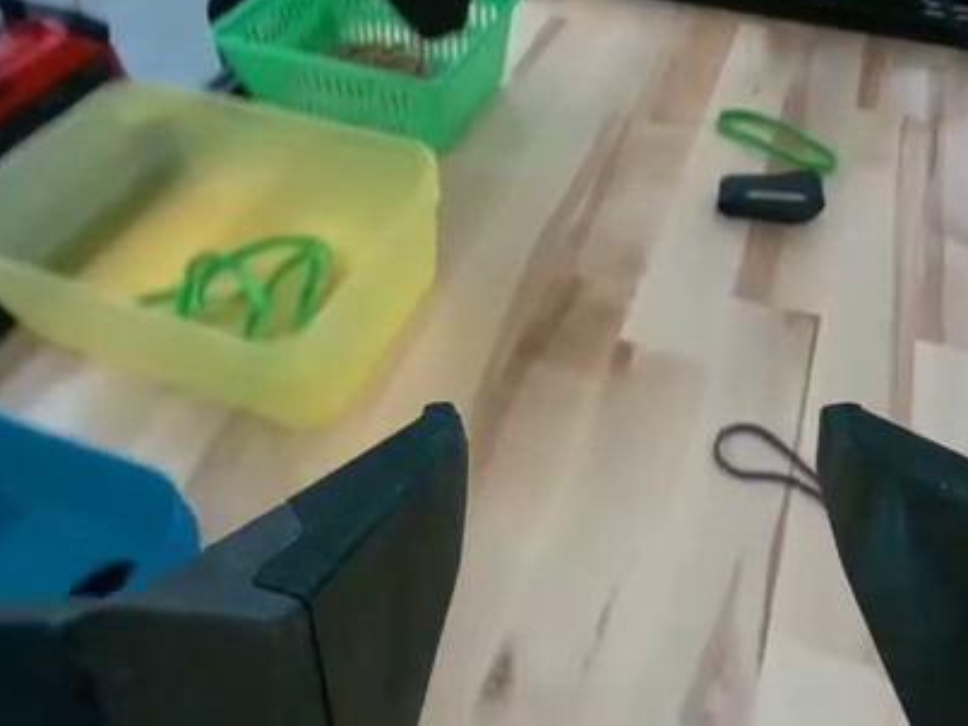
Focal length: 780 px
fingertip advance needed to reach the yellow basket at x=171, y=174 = 0.316 metres
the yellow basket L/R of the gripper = left
